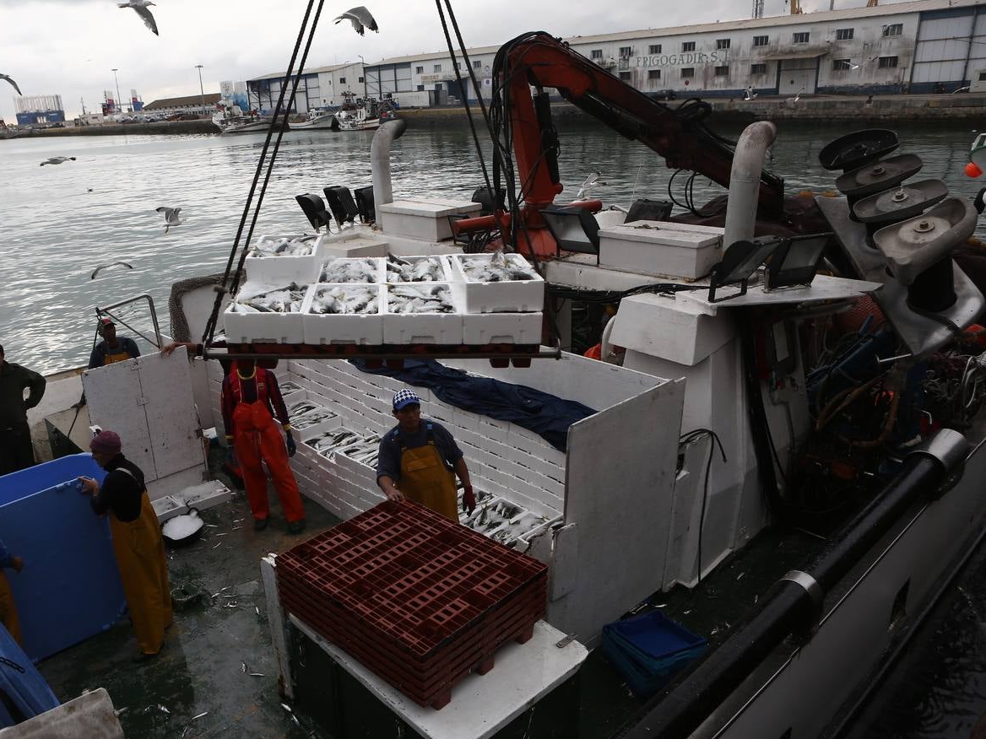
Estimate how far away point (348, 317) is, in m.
3.459
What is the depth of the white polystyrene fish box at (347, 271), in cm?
414.5
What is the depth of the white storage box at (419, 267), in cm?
416.8
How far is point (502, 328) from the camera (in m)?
3.436
